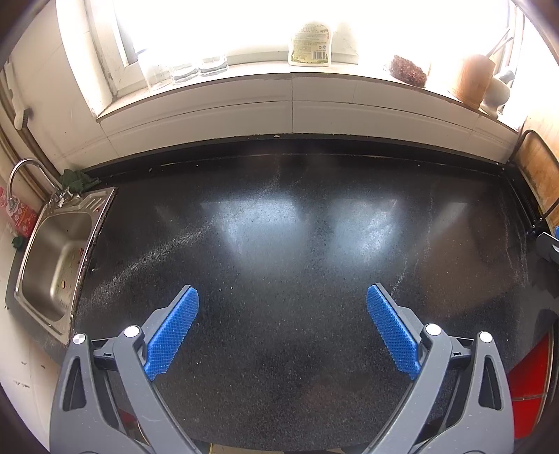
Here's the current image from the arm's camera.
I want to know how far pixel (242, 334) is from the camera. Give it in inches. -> 9.8
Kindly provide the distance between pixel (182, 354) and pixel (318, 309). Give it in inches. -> 7.6
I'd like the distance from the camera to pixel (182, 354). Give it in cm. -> 23.0
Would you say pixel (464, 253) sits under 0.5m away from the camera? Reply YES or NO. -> YES
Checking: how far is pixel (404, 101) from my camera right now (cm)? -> 31.2
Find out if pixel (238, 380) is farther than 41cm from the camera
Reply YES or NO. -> NO
